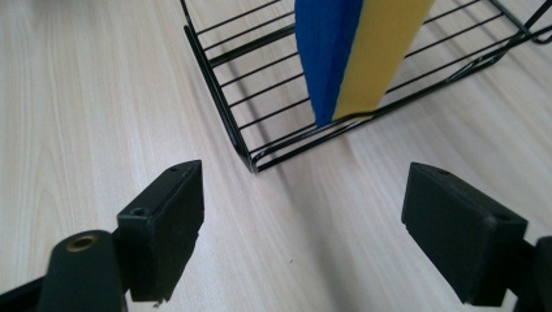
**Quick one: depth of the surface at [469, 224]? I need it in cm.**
6.9 centimeters

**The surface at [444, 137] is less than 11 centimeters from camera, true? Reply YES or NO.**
NO

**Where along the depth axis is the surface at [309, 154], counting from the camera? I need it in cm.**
20.1 centimeters

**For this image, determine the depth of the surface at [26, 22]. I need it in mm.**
292 millimeters

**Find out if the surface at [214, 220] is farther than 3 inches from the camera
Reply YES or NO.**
YES

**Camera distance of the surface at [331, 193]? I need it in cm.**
18.9 centimeters

